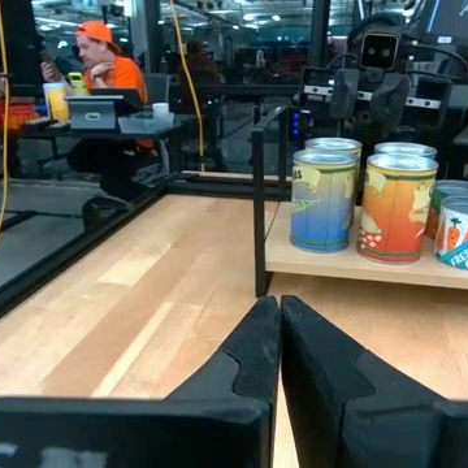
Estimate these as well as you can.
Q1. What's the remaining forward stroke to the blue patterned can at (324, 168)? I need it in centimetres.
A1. 32.4

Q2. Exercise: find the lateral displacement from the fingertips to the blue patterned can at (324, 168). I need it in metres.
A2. 0.076 to the right

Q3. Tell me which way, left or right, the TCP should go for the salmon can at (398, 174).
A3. right

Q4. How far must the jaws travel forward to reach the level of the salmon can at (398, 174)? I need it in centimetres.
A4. 30.5

